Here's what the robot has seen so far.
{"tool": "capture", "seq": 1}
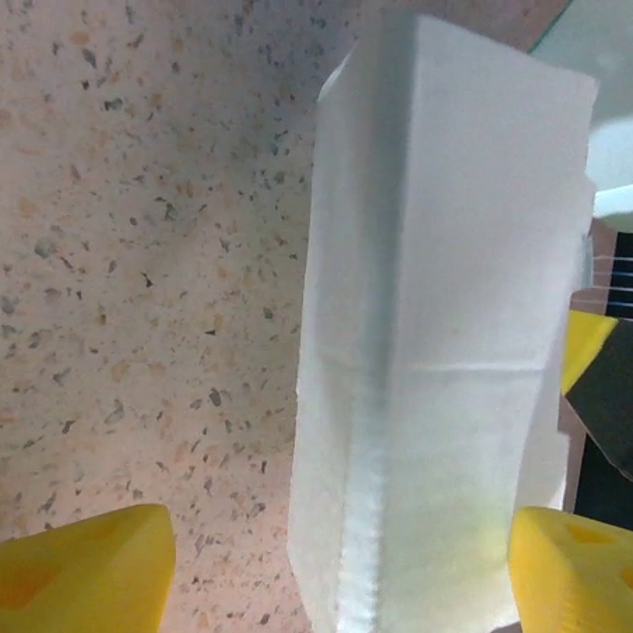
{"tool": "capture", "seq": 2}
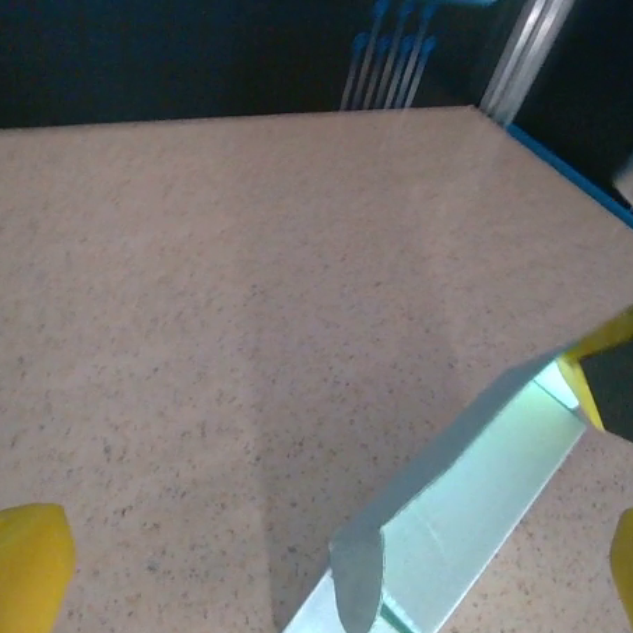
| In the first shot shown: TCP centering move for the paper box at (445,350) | Right by 2 centimeters, up by 3 centimeters |
